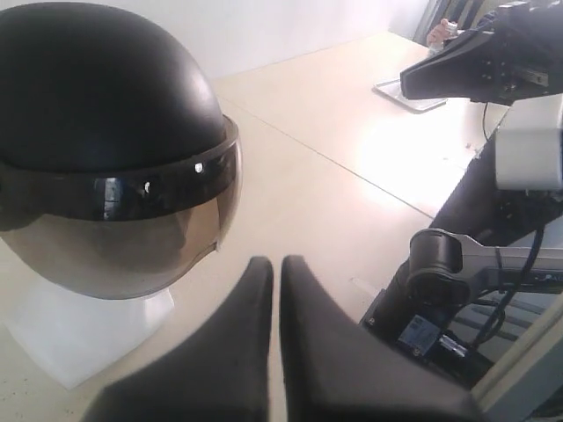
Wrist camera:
The 3D distance between point (257, 206) and point (556, 385) comes to 62.9 centimetres.
From where the picture was taken, point (211, 360) is about 6.6 centimetres away.
Ranking point (503, 344) and point (296, 290) by depth, the farther comes out as point (503, 344).
From point (211, 360) to point (503, 344) it is 68.9 centimetres.
